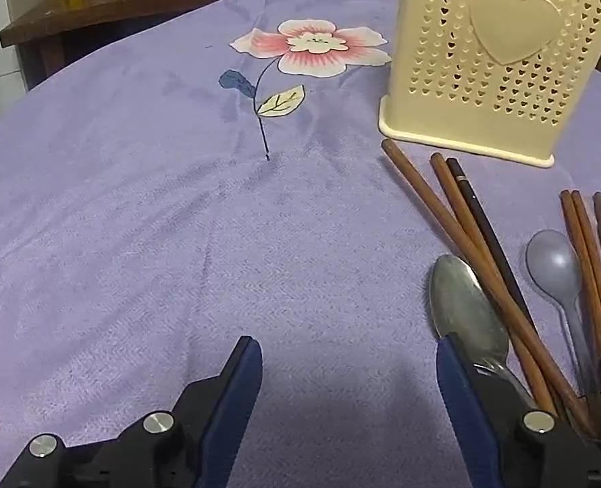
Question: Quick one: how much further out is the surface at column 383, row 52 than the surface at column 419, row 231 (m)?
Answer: 0.168 meters.

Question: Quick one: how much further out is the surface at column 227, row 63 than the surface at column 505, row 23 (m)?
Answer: 0.151 meters.

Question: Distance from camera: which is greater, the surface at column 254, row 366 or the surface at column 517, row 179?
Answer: The surface at column 517, row 179.

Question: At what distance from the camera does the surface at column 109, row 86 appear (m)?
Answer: 0.320 meters.

